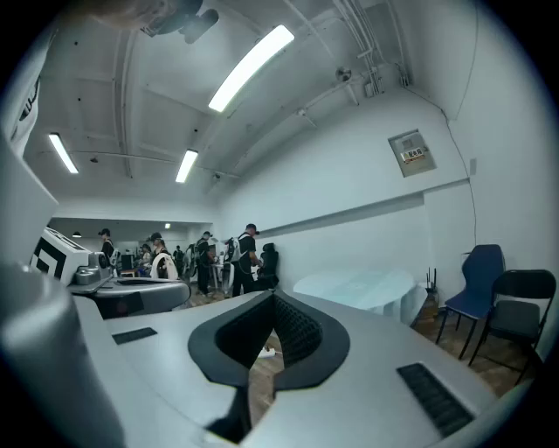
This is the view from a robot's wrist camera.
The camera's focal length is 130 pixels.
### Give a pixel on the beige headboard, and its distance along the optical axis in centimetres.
I can't tell, because I don't see any beige headboard.

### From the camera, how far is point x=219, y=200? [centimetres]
Approximately 412 cm.

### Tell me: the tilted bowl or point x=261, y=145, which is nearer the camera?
I don't see the tilted bowl anywhere in the frame.

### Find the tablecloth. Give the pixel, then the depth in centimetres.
x=360, y=284, 86 cm

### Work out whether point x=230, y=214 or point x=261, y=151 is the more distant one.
Point x=230, y=214.

